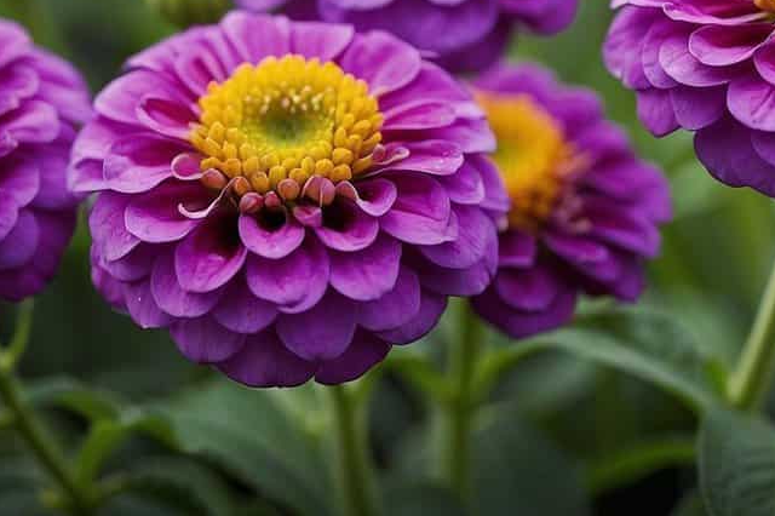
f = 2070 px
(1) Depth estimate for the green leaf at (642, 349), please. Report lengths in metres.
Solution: 0.315 m
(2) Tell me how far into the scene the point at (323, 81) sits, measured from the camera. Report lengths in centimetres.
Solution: 28.0 cm
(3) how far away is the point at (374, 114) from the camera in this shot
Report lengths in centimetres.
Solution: 27.7 cm
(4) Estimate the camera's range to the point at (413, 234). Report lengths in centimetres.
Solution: 26.2 cm
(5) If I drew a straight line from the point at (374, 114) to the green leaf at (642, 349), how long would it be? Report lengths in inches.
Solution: 2.6 in
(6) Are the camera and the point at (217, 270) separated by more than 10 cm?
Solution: Yes
